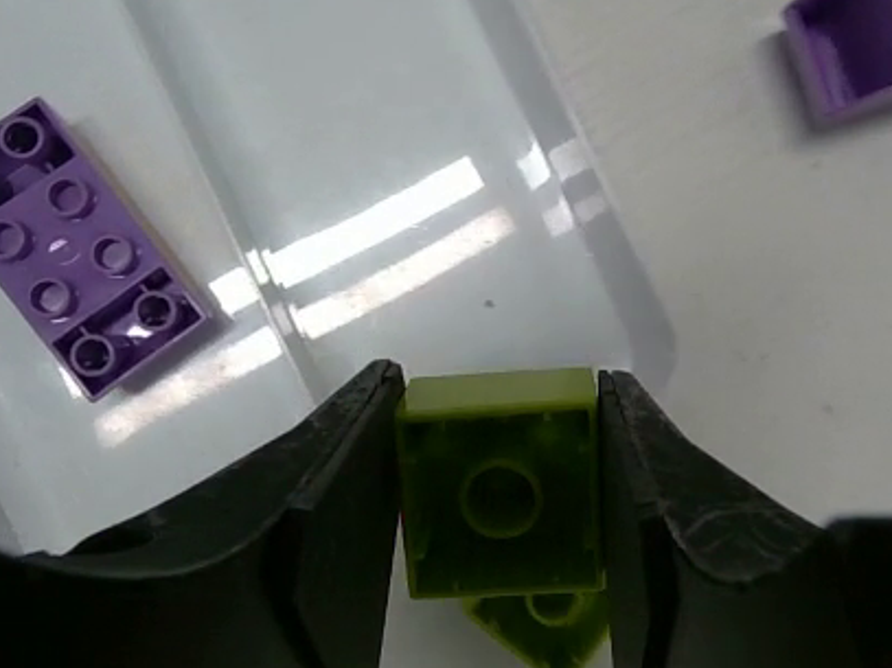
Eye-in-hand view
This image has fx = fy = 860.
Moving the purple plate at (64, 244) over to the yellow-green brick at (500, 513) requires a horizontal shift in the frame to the right.
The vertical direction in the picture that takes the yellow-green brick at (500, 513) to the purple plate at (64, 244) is up.
